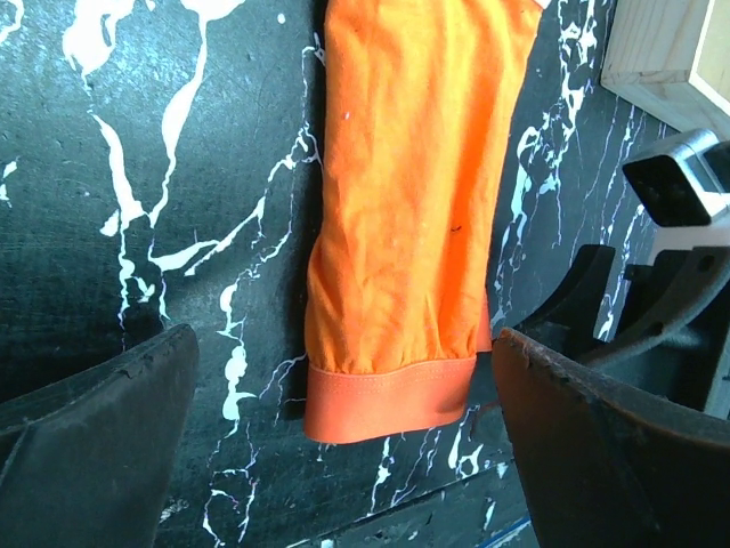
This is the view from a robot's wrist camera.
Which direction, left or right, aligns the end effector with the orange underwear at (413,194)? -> Right
